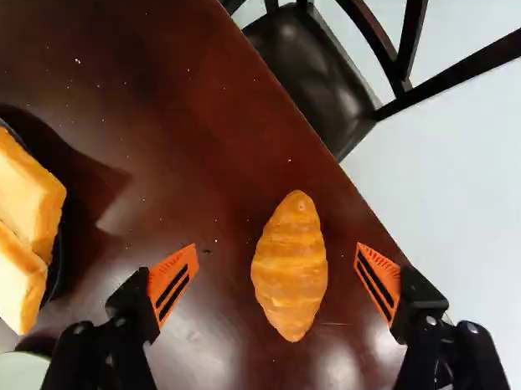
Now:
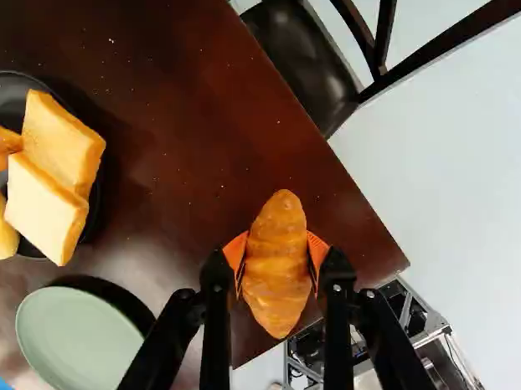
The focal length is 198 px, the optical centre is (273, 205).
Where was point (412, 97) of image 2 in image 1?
[427, 111]
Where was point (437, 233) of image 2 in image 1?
[457, 256]
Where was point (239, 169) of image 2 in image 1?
[238, 220]
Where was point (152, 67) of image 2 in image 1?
[126, 92]
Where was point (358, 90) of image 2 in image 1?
[376, 107]
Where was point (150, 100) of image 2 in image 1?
[124, 133]
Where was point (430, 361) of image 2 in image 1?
out of view
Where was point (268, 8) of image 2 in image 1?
[274, 20]
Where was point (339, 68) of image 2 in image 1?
[353, 83]
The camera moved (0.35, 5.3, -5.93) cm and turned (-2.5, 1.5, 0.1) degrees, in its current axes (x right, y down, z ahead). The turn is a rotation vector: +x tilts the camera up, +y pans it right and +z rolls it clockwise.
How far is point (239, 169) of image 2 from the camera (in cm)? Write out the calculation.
Same point in image 1: (238, 220)
Lens distortion: small
Without the rotation = (238, 220) rotated by (2.5, -1.5, -0.1) degrees = (233, 211)
Shift in y = 211 - 169 = 42 px
Pixels from centre = 211 - 205 = 6 px
Depth = (focal length * move down - pixels from centre * move ahead) / shift = (198 * 5.3 - 6 * (-5.93)) / 42 = (1049.4 - (-35.58)) / 42 = 1084.98 / 42 = 25.8 cm
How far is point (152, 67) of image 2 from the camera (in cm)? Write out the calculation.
Same point in image 1: (126, 92)
Lens distortion: small
Without the rotation = (126, 92) rotated by (2.5, -1.5, -0.1) degrees = (113, 78)
Shift in x = 113 - 152 = -39 px
Pixels from centre = 113 - 273 = -160 px
Depth = (focal length * move right - pixels from centre * move ahead) / shift = (198 * 0.35 - (-160) * (-5.93)) / (-39) = (69.3 - 948.8) / (-39) = -879.5 / (-39) = 22.6 cm
